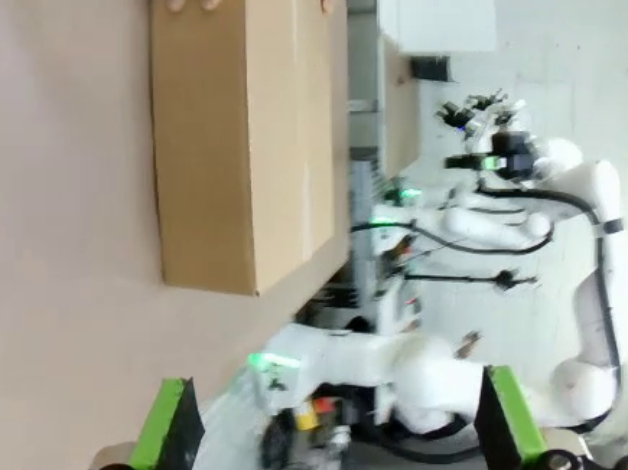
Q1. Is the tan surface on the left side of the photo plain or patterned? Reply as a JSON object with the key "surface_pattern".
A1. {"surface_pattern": "plain"}

Q2. How far into the scene is the spot at pixel x=251, y=114, counting from the camera?
A2. Looks like 0.44 metres.

Q3. Camera distance of pixel x=383, y=162?
A3. I'd estimate 1.99 metres.

Q4. Seen from the camera, which is farther off, pixel x=119, y=320 or pixel x=617, y=436?
A4. Pixel x=617, y=436 is deeper.

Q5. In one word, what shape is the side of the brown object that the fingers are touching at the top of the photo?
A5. Rectangular

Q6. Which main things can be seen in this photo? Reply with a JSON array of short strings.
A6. ["cardboard box", "tan table surface", "white robot arms", "black cables", "green-and-black gripper fingers", "human fingertips", "pale wall"]

Q7. Check whether pixel x=195, y=431 lies at a greater depth than pixel x=406, y=351. Return a boolean.
A7. false

